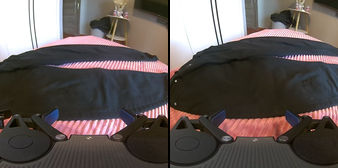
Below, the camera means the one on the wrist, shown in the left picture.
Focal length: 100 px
What is the depth value of point [130, 67]? Roughly is fine.

About 34 centimeters

Estimate depth: the small round side table seen at [119, 18]. Roughly is fine.

About 131 centimeters

Tell which is farther away: the bedspread seen at [153, 67] or point [93, 76].

The bedspread seen at [153, 67]

From where the camera is, is point [136, 96] the more distant one compared to point [135, 29]?

No

I want to know how far point [13, 108] is from the camera. Roughly is fine.

About 18 centimeters

Between the bedspread seen at [153, 67] and the small round side table seen at [119, 18], how far is it? Roughly is fine.

About 145 centimeters

